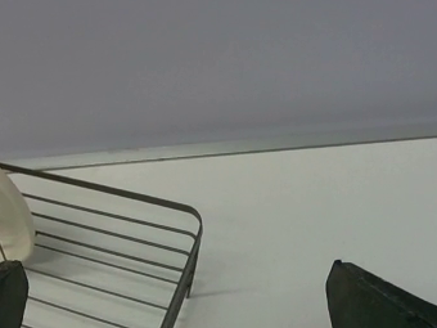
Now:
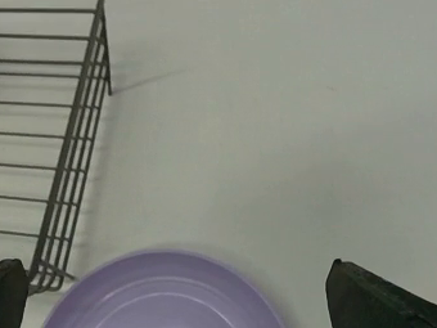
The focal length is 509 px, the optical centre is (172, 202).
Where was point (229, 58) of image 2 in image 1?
[295, 287]
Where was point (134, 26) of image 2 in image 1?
[217, 240]
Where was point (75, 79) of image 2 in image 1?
[158, 278]
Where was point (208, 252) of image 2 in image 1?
out of view
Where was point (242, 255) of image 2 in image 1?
out of view
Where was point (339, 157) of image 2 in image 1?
out of view
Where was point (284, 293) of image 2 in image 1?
out of view
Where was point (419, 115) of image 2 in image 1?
out of view
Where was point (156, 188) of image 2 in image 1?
out of view
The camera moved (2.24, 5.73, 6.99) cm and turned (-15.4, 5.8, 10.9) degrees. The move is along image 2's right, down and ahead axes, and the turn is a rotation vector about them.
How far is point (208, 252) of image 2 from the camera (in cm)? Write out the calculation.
Match in image 1: out of view, so can't triangulate
Estimated depth ≈ 40.6 cm
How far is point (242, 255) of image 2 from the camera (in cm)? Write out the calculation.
Match in image 1: out of view, so can't triangulate
Estimated depth ≈ 40.1 cm
